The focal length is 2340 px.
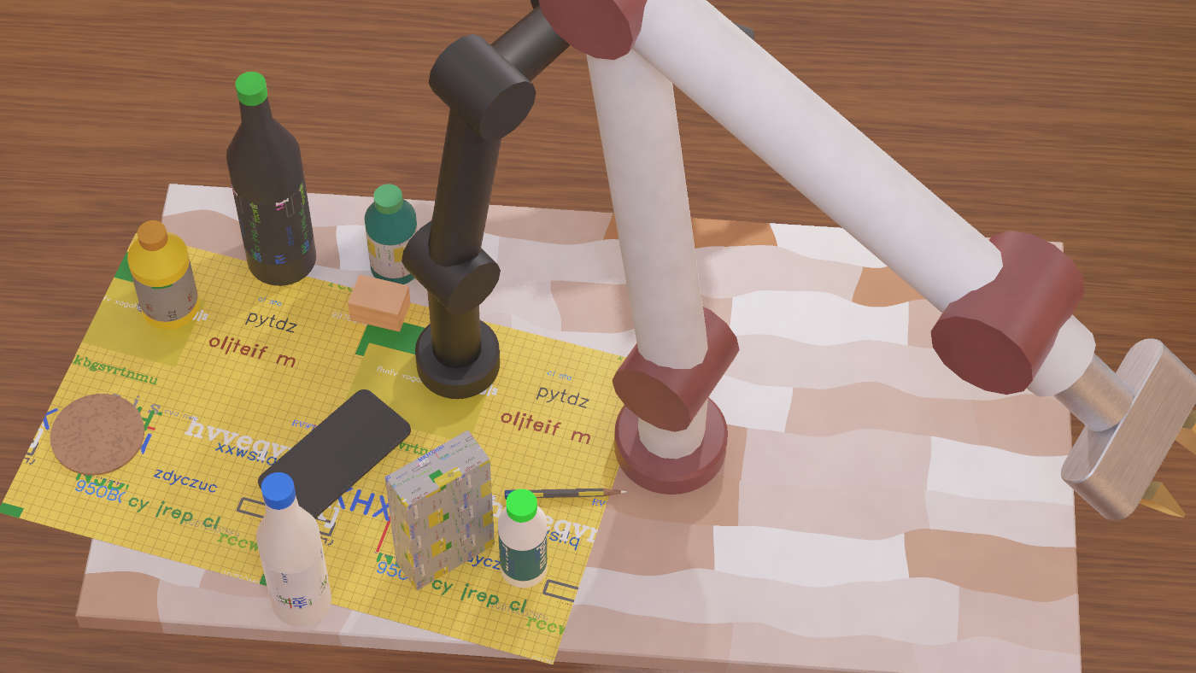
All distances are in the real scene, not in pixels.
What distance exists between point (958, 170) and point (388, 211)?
3.952 ft

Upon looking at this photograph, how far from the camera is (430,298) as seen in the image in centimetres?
236.8

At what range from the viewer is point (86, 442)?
2.436m

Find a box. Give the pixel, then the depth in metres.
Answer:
(441,510), 2.251 metres

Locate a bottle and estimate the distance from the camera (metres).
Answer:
(162, 277), 2.439 metres

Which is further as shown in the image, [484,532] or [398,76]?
[398,76]

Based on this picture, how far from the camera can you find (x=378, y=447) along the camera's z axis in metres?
2.432

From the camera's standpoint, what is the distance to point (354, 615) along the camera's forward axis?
7.663 ft

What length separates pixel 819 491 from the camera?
241.8 cm

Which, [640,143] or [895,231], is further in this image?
[640,143]

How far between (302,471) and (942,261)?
2.736 ft

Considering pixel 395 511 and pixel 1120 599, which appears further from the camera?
pixel 1120 599

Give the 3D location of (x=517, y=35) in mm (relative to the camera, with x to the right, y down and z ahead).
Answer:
(-77, -288, 2234)

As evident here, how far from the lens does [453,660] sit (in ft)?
9.729

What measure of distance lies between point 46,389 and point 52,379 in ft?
0.058

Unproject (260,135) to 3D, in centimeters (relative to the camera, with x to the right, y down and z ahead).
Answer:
(-34.1, -20.3, 236.4)

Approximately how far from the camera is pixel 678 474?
7.831 feet

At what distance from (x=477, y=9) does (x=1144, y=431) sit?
6.029 ft

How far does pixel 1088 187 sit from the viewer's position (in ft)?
11.103
